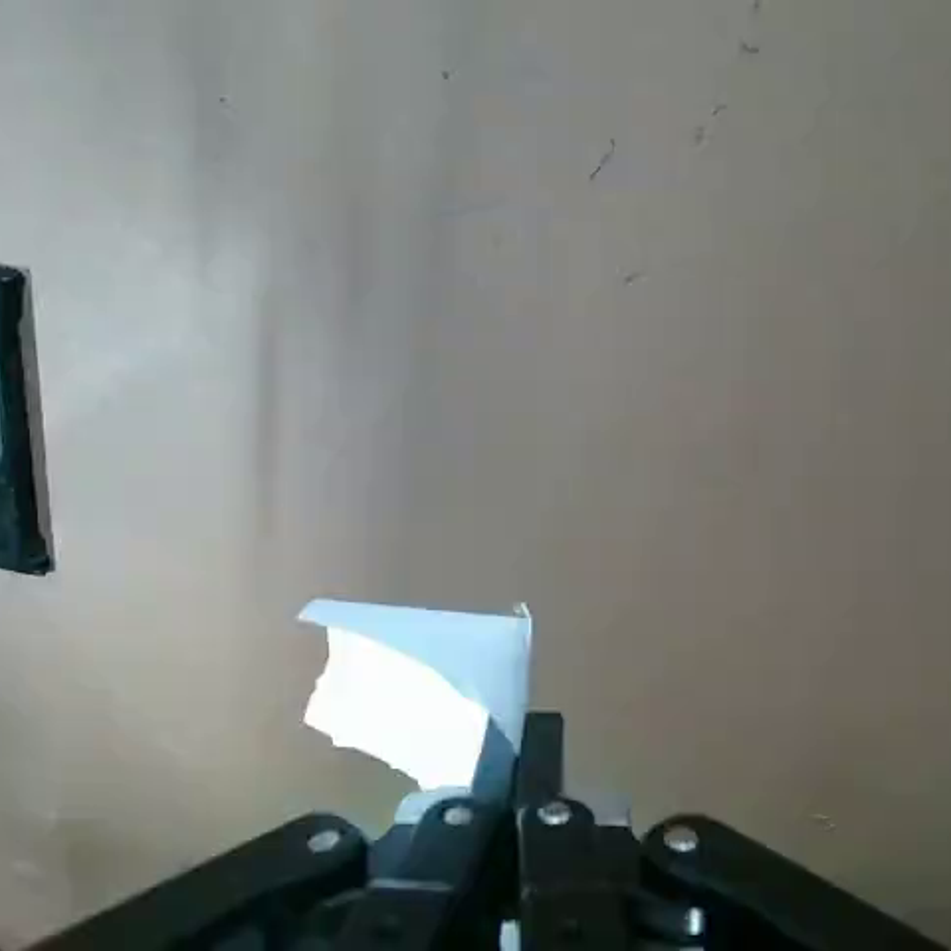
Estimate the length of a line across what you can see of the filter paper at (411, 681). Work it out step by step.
Real span ≈ 4.3 cm
Edges: (406, 775), (416, 608)
Apparent span = sqrt((416 - 406)^2 + (775 - 608)^2) = 167 px
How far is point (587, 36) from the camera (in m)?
0.353
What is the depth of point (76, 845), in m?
0.649
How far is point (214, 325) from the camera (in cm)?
43.3
